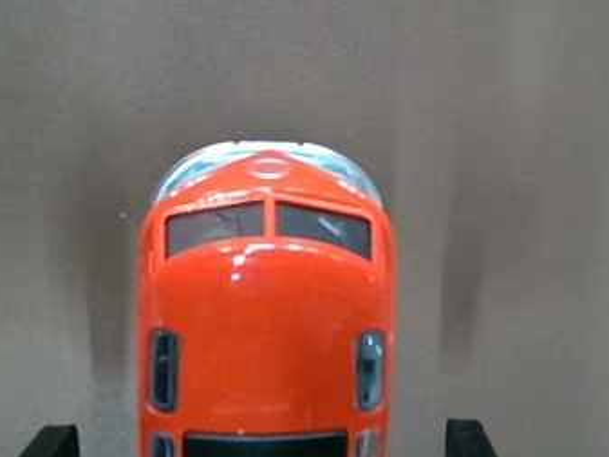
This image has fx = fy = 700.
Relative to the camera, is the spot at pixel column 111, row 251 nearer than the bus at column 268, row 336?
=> no
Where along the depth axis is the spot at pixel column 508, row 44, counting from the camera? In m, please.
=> 0.159 m
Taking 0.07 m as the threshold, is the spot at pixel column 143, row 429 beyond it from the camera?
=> yes
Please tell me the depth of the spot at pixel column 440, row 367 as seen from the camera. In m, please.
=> 0.176 m
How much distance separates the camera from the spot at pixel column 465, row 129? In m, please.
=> 0.163 m
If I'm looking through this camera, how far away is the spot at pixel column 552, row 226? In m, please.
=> 0.169 m
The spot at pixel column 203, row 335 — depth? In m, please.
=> 0.114 m
